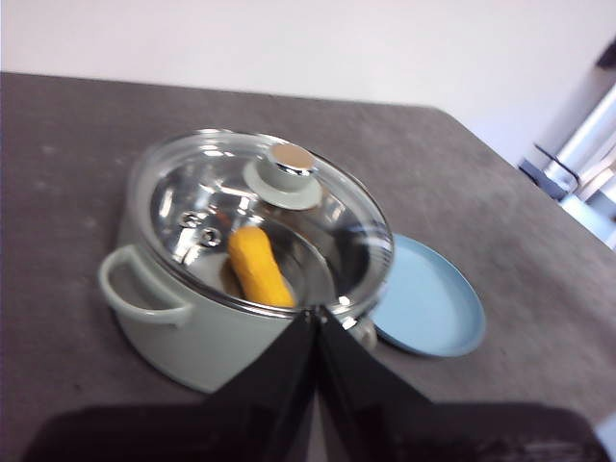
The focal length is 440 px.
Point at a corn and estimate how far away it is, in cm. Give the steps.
Pixel: (255, 267)
Opposite edges: (239, 278), (276, 263)
Size in the image = sqrt((276 - 239)**2 + (278 - 263)**2) = 40 px
Real size ~ 3.8 cm
Distance from the camera = focal length * real size / size in the image = 440 * 3.8 / 40 = 41.8 cm
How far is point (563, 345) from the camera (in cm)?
61.1
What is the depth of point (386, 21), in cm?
91.0
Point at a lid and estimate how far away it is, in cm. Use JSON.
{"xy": [206, 183], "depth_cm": 43.8}
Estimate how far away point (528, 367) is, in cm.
55.3
